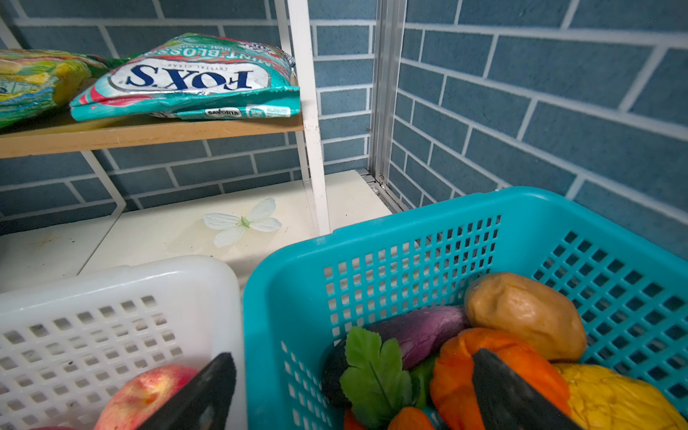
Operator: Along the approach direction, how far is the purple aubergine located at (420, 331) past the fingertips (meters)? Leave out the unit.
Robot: 0.071
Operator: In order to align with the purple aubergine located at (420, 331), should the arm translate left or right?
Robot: right
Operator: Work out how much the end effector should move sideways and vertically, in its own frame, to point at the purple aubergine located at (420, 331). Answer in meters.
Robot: 0.057 to the right, 0.067 down
